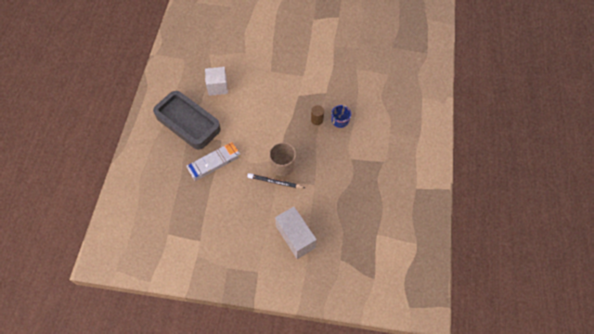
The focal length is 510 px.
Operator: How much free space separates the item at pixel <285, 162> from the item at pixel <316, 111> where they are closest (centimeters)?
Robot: 7.1 cm
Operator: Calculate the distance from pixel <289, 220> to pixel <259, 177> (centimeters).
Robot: 9.9 cm
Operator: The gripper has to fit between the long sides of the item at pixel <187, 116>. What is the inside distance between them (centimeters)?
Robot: 4.1 cm
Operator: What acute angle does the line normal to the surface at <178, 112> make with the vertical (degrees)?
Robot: 0°
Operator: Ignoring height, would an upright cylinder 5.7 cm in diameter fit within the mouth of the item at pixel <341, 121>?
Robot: no
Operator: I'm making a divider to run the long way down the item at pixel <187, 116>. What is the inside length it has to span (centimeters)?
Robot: 9.1 cm
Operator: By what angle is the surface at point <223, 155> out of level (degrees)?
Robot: 1°
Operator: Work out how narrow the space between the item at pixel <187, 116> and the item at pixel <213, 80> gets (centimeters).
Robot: 3.2 cm
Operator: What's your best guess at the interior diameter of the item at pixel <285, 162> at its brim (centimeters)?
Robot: 3.7 cm
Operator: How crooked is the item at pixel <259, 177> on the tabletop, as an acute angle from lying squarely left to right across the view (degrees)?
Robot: 14°
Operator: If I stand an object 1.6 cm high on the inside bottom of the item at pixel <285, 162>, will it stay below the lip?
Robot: yes
